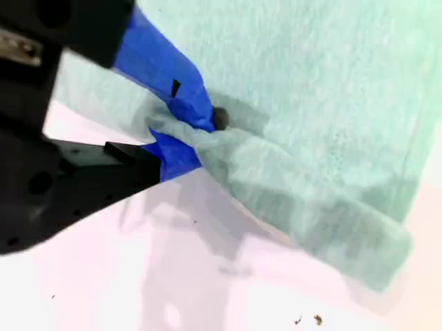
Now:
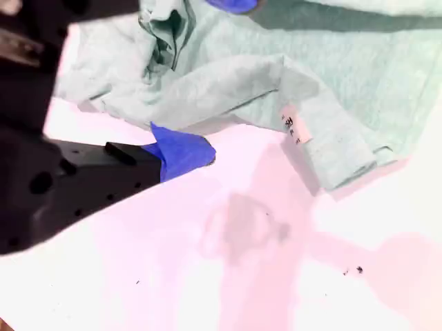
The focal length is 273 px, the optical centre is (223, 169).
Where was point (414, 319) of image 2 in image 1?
out of view
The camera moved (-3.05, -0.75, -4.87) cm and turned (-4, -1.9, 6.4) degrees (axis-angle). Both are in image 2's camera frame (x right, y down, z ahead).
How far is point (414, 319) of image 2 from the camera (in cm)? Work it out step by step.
In image 1: out of view, so can't triangulate
Estimated depth ≈ 10.9 cm
